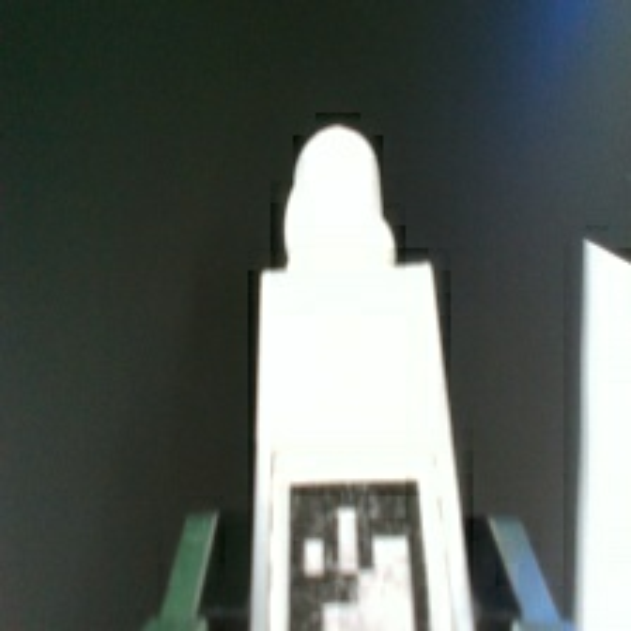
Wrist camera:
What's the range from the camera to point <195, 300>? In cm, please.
12.1 cm

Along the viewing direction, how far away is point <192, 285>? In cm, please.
12.2 cm

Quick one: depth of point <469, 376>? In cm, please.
12.4 cm

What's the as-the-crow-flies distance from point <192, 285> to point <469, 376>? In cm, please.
7.8 cm

